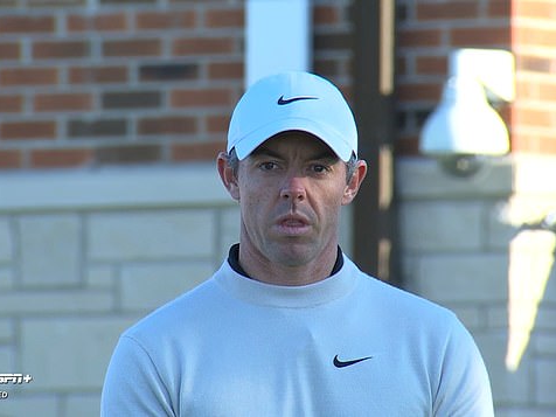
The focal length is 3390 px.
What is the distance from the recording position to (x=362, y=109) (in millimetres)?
12218

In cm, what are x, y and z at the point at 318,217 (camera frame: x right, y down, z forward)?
(8, 2, 632)

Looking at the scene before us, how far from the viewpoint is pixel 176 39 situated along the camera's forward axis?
501 inches

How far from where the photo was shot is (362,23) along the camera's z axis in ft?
40.3

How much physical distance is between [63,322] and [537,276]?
1.83 metres

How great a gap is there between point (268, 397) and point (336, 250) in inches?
20.3

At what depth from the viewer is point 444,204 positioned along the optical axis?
478 inches

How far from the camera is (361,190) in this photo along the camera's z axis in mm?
12195

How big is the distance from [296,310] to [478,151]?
528 centimetres

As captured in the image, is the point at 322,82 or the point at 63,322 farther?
the point at 63,322

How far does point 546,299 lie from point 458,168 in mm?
564

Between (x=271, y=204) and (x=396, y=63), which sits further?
(x=396, y=63)

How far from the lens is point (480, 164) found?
472 inches

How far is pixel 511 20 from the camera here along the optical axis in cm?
1211

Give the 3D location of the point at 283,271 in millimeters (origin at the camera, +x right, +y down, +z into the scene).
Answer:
(10, 120, 6434)

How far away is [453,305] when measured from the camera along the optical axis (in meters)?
12.1

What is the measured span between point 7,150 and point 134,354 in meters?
6.68

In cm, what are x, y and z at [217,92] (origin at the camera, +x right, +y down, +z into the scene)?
(-22, -43, 1266)

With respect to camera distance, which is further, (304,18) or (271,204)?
(304,18)

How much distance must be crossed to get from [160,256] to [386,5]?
1.27 meters

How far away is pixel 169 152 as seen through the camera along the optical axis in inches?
500
